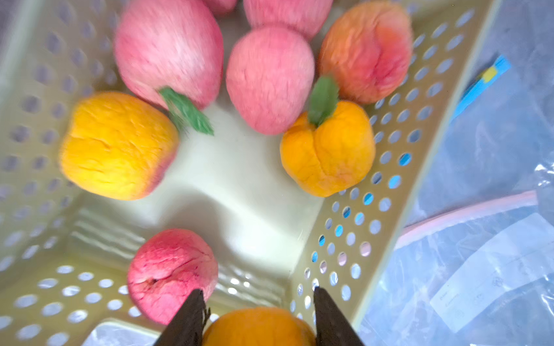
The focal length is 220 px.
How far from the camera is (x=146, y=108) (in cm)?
13.4

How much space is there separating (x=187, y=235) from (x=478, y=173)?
0.30 m

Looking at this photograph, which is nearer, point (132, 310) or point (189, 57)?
point (189, 57)

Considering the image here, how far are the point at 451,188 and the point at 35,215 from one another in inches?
13.80

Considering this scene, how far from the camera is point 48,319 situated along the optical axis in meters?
0.12

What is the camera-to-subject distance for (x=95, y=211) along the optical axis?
0.17 metres

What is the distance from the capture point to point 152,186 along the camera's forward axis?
0.463 ft

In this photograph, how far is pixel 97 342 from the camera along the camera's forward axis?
0.18m

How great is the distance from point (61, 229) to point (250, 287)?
0.514 ft

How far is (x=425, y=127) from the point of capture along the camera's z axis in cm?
14.2

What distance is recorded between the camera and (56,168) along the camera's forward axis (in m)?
0.13

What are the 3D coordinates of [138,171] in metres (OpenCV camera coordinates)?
(-0.085, -0.001, 0.127)

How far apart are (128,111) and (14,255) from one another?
10.3 centimetres

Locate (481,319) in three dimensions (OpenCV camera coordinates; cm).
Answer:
(23.6, 15.9, 27.2)

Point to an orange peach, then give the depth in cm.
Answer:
(258, 340), 6.9 cm

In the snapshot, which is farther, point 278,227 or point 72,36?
point 278,227

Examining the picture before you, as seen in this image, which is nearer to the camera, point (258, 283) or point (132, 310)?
point (132, 310)

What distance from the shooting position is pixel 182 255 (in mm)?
142
